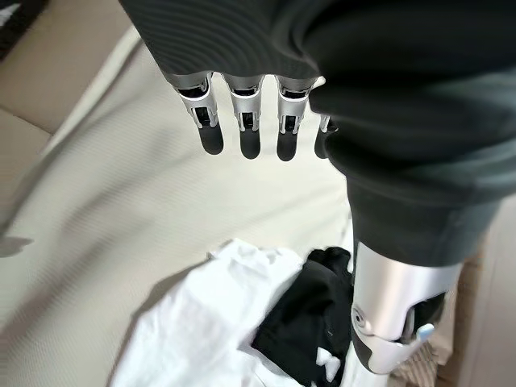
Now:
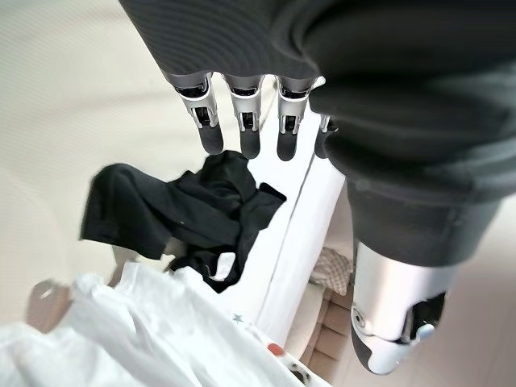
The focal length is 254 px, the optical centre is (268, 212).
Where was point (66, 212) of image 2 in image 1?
[198, 321]
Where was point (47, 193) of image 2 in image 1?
[188, 303]
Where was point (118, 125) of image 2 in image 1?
[246, 235]
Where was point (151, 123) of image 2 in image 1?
[269, 230]
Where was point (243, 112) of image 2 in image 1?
on the gripper
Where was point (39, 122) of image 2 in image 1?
[192, 240]
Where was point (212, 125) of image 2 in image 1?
on the gripper
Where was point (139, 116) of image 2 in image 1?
[261, 225]
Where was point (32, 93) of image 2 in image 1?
[190, 217]
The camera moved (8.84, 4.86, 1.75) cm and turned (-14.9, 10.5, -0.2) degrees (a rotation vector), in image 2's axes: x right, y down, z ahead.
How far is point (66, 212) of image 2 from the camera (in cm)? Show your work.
In image 1: (198, 321)
Lens distortion: small
Without the rotation = (198, 321) rotated by (14.9, -10.5, 0.2) degrees = (152, 253)
Disparity in x = 152 - 66 = 86 px
Pixels from centre = 152 - 268 = -116 px
Depth = (focal length × move right - pixels from centre × move ahead) / disparity = (254 × 8.84 - (-116) × 1.75) / 86 = (2245.36 - (-203)) / 86 = 2448.36 / 86 = 28.5 cm
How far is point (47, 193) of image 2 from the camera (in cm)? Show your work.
In image 1: (188, 303)
Lens distortion: small
Without the rotation = (188, 303) rotated by (14.9, -10.5, 0.2) degrees = (139, 237)
Disparity in x = 139 - 47 = 92 px
Pixels from centre = 139 - 268 = -129 px
Depth = (focal length × move right - pixels from centre × move ahead) / disparity = (254 × 8.84 - (-129) × 1.75) / 92 = (2245.36 - (-225.75)) / 92 = 2471.11 / 92 = 26.9 cm
